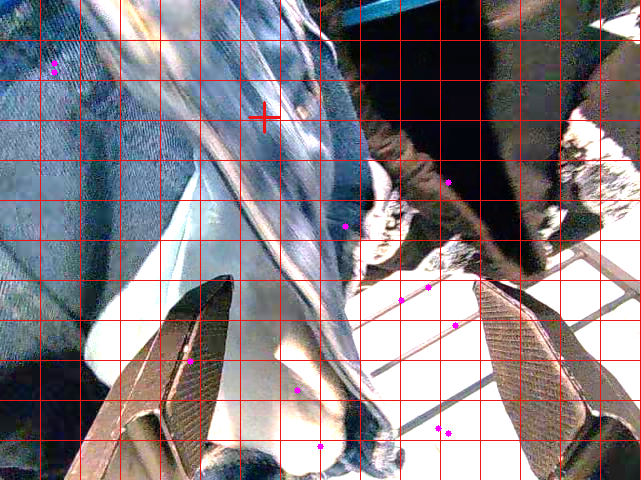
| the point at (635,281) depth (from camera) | 77.7 centimeters |
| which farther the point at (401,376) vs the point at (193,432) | the point at (401,376) |
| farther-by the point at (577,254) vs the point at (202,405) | 75.9 centimeters |
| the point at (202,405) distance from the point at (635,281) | 93.9 centimeters |
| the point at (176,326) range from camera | 8.4 centimeters |
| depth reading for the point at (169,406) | 7.0 centimeters |
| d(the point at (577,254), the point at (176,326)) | 94.6 centimeters |
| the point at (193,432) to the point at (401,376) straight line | 78.9 centimeters |
